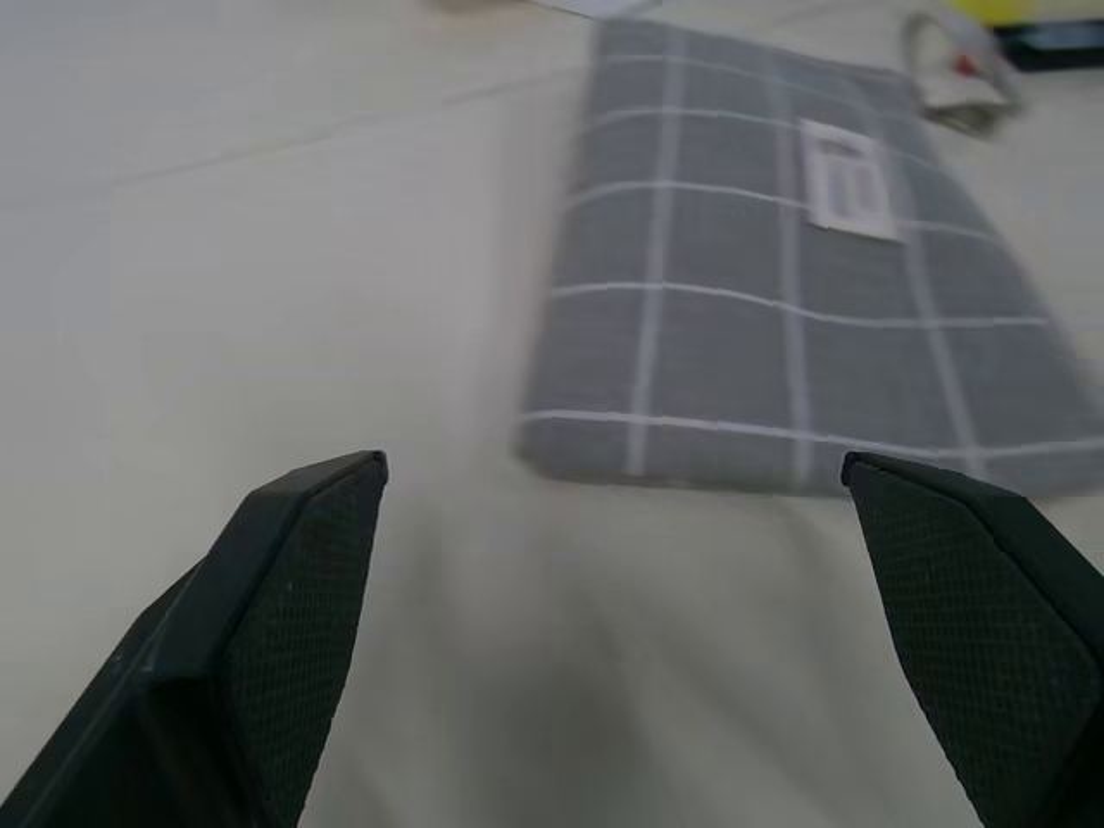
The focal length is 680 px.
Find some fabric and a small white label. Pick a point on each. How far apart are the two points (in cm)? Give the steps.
Fabric: at (730, 344), depth ~ 15.7 cm
Small white label: at (846, 171), depth ~ 20.4 cm
Gap across the image ~ 7.5 cm
Depth gap = 20.4 - 15.7 = 4.7 cm
Straight-line distance = sqrt(gap across the image**2 + depth gap**2) = sqrt(7.5**2 + 4.7**2) = 8.9 cm
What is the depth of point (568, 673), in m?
0.118
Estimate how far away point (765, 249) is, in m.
0.179
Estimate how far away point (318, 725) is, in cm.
7.3
